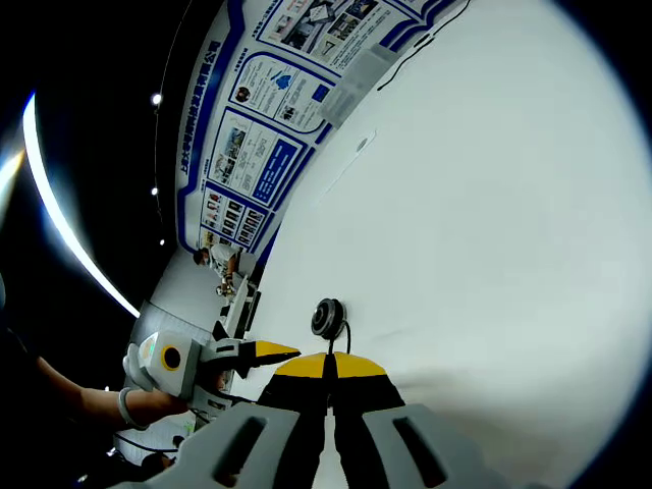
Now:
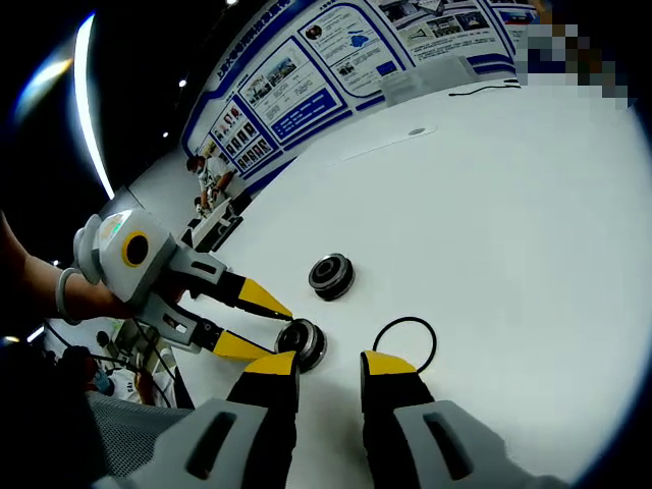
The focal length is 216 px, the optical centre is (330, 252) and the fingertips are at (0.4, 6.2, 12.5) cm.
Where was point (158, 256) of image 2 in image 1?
[189, 356]
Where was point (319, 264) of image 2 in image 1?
[315, 314]
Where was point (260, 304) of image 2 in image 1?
[272, 353]
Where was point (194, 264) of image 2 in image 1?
[217, 350]
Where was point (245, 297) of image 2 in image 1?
[260, 354]
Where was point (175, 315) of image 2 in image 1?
[216, 399]
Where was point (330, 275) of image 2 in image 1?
[324, 319]
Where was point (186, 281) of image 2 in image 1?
[219, 365]
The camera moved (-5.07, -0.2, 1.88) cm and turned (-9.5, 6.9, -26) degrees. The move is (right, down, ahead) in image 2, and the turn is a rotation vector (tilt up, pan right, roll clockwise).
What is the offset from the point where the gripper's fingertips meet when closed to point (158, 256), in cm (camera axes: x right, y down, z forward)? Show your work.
Same point in image 1: (189, 356)
Lens distortion: too large to triangulate
Depth by eye ~ 13.2 cm
Right of the camera ~ -13.7 cm
Down from the camera ~ 0.3 cm
From the fingertips = (right, down, depth) - fingertips = (-13.7, 0.3, 13.2) - (0.4, 6.2, 12.5) = (-14.1, -5.9, 0.7) cm
Between the fingers? no
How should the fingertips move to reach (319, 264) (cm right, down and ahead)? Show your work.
Same point in image 1: (315, 314)
Lens distortion: small
Corrected for the turn = (315, 314) rotated by (9.5, -6.9, 26) degrees = (272, 260)
Shift in x = 272 - 319 = -47 px
Pixels from centre = 272 - 330 = -58 px
Depth = (focal length * move right - pixels from centre * move ahead) / shift = (216 * (-5.07) - (-58) * 1.88) / (-47) = (-1095.12 - (-109.04)) / (-47) = -986.08 / (-47) = 21.0 cm
Right of the camera = (x - centre x) * depth / focal length = (319 - 330) * 21.0 / 216 = -1.1 cm
Down from the camera = (y - centre y) * depth / focal length = (264 - 252) * 21.0 / 216 = 1.2 cm
From the fingertips = (right, down, depth) - fingertips = (-1.1, 1.2, 21.0) - (0.4, 6.2, 12.5) = (-1.5, -5.0, 8.5) cm
Between the fingers? no
